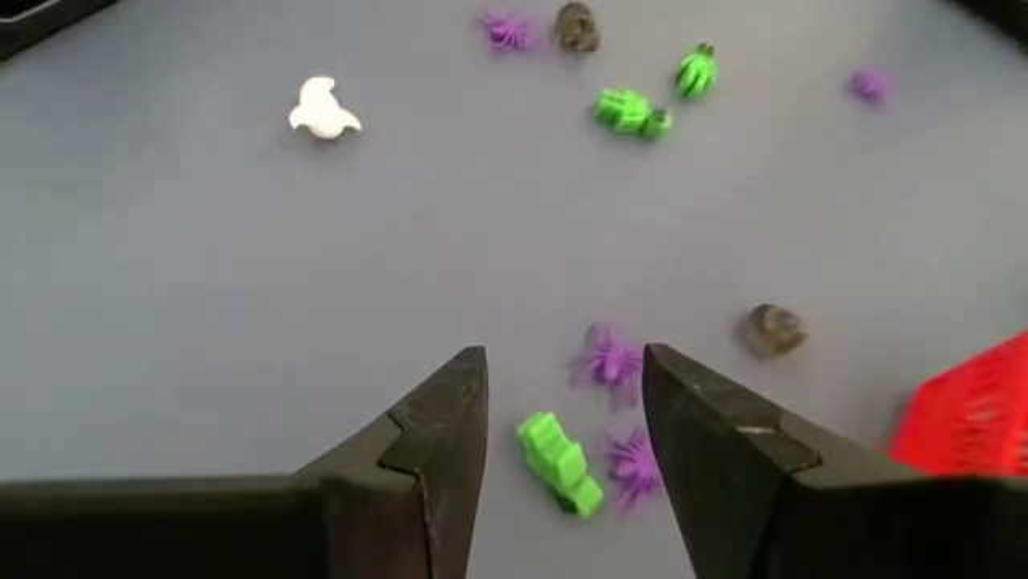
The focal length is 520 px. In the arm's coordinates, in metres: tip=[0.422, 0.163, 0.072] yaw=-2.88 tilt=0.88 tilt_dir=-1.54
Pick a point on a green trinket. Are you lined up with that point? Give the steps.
Green trinket: at (559, 459)
Where the gripper would land, going straight down: (485, 443)
Offset right in the image ≈ 0.020 m
Offset up in the image ≈ -0.007 m
Image right, in the arm's axes = (cos(yaw), sin(yaw)) = (cos(-2.88), sin(-2.88)) = (-0.966, -0.259)
Image up, in the arm's axes = (-sin(yaw), cos(yaw)) = (0.259, -0.966)
Move = offset right × image right + offset up × image up = 0.020 × (-0.966, -0.259) + (-0.007) × (0.259, -0.966) = (-0.021, 0.002) m
Goal = tip + move = (0.422, 0.163) + (-0.021, 0.002) = (0.401, 0.165) m
Length of the move = √((-0.021)² + 0.002²) = 0.021 m
Lined up (within 0.02 m)? 0.021 ≥ 0.02, so no
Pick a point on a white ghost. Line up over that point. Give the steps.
White ghost: at (323, 110)
Where the gripper would land, going straight down: (485, 443)
Offset right in the image ≈ -0.067 m
Offset up in the image ≈ 0.113 m
Image right, in the arm's axes = (cos(yaw), sin(yaw)) = (cos(-2.88), sin(-2.88)) = (-0.966, -0.259)
Image up, in the arm's axes = (-sin(yaw), cos(yaw)) = (0.259, -0.966)
Move = offset right × image right + offset up × image up = -0.067 × (-0.966, -0.259) + 0.113 × (0.259, -0.966) = (0.094, -0.092) m
Goal = tip + move = (0.422, 0.163) + (0.094, -0.092) = (0.516, 0.071) m
Length of the move = √(0.094² + (-0.092)²) = 0.132 m
Lined up already (within 0.02 m)? 0.132 ≥ 0.02, so no
